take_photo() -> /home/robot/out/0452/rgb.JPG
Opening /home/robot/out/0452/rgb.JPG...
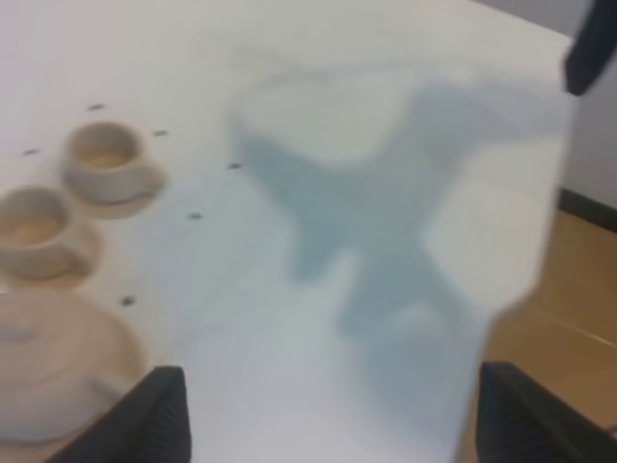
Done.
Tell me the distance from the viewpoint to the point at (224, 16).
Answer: ~21.4 inches
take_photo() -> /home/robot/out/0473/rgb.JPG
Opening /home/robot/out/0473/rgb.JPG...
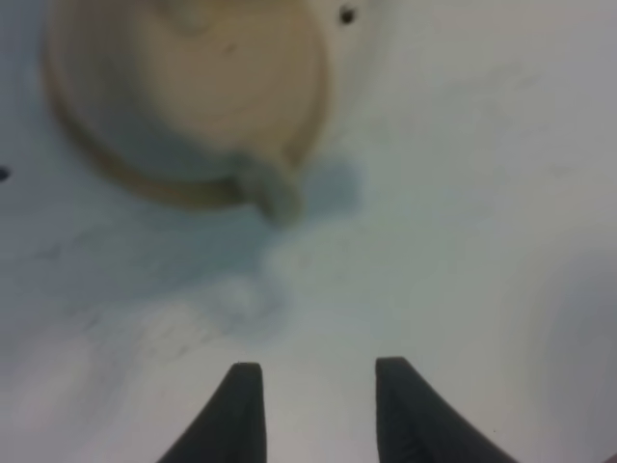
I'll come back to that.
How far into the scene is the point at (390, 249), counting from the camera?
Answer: ~10.0 inches
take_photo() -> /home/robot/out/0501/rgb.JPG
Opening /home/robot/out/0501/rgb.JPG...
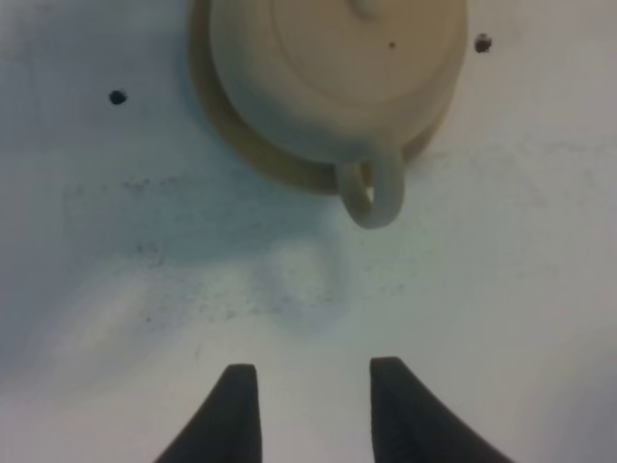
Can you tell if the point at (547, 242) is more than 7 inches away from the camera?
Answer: Yes
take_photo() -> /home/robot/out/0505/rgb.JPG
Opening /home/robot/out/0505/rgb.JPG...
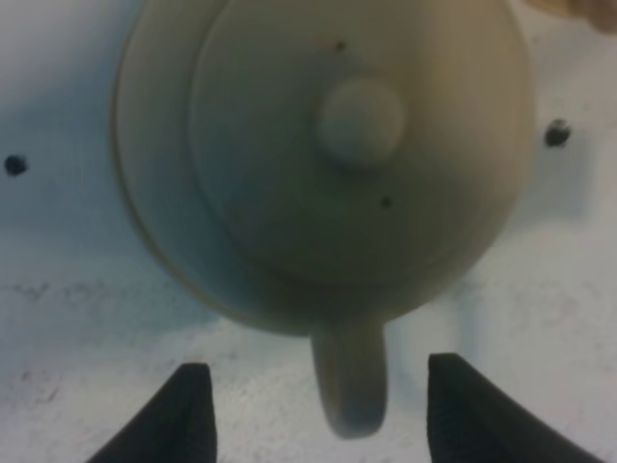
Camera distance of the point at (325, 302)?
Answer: ~4.2 inches
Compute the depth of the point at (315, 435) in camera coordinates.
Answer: ~6.8 inches
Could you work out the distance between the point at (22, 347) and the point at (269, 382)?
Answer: ~2.7 inches
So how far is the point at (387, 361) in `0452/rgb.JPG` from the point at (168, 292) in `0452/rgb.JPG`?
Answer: ~5.8 inches
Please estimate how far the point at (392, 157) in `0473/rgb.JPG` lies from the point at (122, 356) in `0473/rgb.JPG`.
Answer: ~5.5 inches
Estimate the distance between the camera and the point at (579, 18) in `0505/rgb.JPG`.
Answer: ~6.8 inches
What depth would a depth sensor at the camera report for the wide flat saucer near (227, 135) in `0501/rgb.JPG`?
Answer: ~8.9 inches
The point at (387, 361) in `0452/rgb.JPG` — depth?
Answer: ~14.6 inches
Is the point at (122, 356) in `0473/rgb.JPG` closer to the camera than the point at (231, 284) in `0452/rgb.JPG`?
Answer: Yes
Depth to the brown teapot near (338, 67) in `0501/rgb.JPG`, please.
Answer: ~6.9 inches
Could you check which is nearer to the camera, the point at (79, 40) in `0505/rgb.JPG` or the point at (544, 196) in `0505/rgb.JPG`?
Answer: The point at (79, 40) in `0505/rgb.JPG`
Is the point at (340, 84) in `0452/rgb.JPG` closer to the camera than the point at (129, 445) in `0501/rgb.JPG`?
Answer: No
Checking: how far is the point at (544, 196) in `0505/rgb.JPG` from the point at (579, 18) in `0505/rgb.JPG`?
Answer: ~2.1 inches
